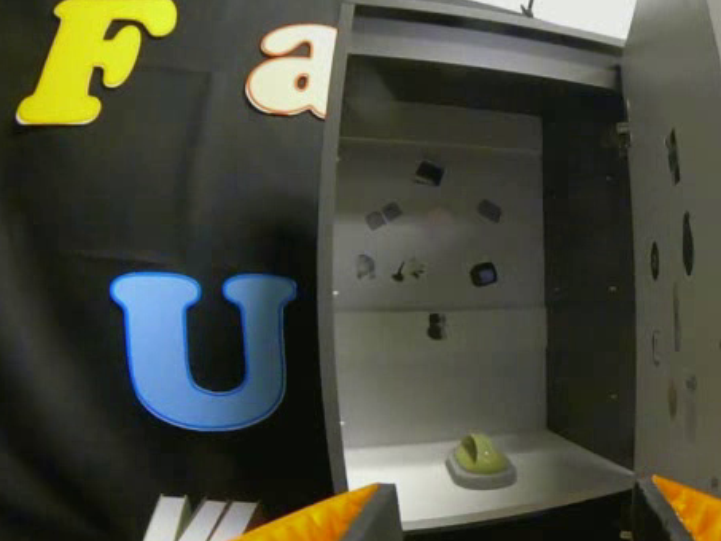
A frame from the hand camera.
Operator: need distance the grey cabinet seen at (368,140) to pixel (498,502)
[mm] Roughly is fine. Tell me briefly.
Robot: Just about 637 millimetres.
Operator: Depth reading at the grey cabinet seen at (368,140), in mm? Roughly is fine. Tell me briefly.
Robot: Looks like 818 millimetres.
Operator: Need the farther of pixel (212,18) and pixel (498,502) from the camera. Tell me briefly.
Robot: Probably pixel (212,18).
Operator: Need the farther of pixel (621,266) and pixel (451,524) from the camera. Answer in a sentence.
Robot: Pixel (621,266) is farther.
